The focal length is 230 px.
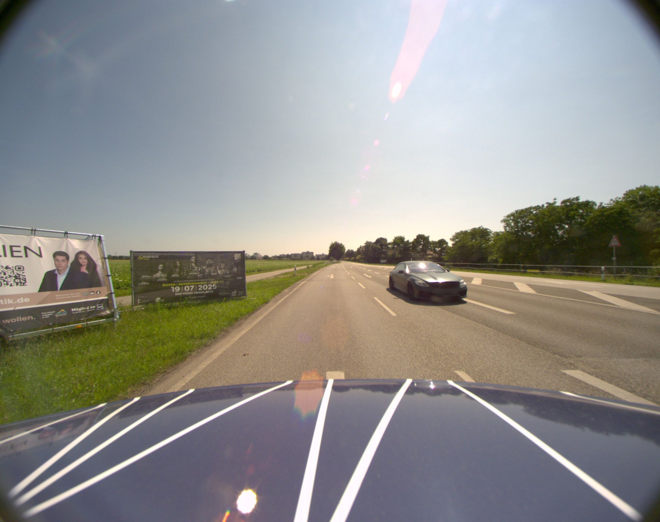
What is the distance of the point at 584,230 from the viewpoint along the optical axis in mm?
43024

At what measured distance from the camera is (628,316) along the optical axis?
604cm

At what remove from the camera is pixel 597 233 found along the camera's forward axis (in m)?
40.1

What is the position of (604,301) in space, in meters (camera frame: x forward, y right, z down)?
(7.93, 9.34, 1.31)

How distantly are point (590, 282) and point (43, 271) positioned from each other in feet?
86.8

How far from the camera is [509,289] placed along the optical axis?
11134mm

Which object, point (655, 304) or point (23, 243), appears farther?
point (655, 304)

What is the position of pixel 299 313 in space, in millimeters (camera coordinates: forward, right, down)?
(7397, -1016, 1584)

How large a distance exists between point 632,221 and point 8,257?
211ft

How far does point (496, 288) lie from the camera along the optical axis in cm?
1182

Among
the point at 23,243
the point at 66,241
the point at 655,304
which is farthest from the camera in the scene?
the point at 655,304

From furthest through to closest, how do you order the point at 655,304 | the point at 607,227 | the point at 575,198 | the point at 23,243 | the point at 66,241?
the point at 575,198 > the point at 607,227 > the point at 655,304 > the point at 66,241 > the point at 23,243

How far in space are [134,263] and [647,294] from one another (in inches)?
790

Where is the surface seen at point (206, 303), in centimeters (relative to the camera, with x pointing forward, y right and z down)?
(819, -440, 140)

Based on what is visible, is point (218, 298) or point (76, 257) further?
point (218, 298)

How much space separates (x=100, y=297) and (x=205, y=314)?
248 centimetres

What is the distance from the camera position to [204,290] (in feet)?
27.0

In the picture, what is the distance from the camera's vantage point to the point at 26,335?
13.6 ft

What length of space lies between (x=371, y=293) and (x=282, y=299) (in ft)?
13.8

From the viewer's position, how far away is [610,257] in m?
39.4

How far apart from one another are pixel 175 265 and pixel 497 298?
1179 cm

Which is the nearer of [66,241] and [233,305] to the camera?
[66,241]

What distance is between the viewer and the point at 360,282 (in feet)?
54.0
